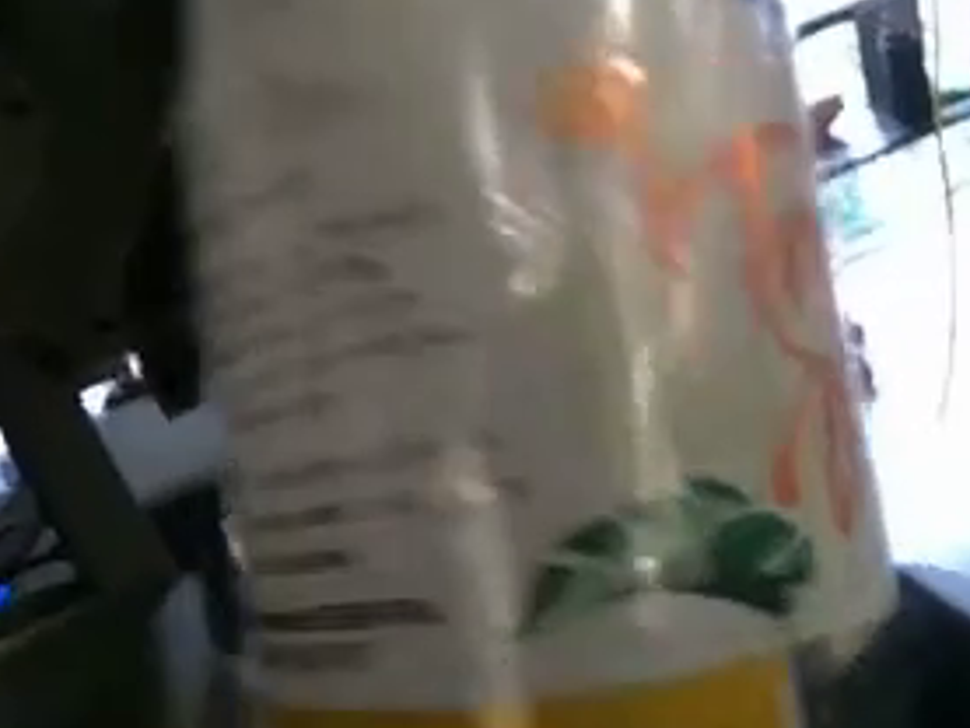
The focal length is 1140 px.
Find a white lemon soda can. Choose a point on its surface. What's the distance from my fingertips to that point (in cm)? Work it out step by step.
Where the fingertips would meet: at (558, 613), depth ≈ 10.9 cm
White lemon soda can: at (583, 677), depth ≈ 7.4 cm
Ahead = object depth - fingertip depth = 7.4 - 10.9 = -3.5 cm
Right of the fingertips ≈ -0.2 cm
Down from the fingertips ≈ -0.2 cm
Straight-line distance = √(ahead² + right² + down²) = √((-3.5)² + (-0.2)² + (-0.2)²) = 3.5 cm
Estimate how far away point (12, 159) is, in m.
0.13
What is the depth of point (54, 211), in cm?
13.3
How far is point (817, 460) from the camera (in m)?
0.08
